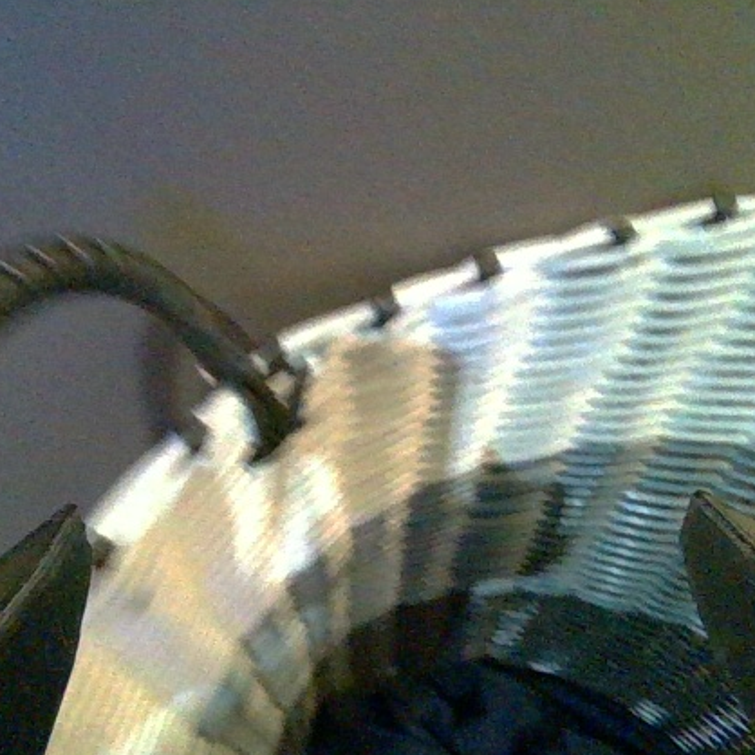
Query: For the wicker basket seen at x=669, y=340, what's the left/right correction for the gripper?
Options: 11.9 cm left | 11.9 cm right
Result: 11.9 cm right
Query: how far till the fingertips are even with the wicker basket seen at x=669, y=340
Options: 10.1 cm | 14.6 cm | 21.2 cm
Result: 14.6 cm
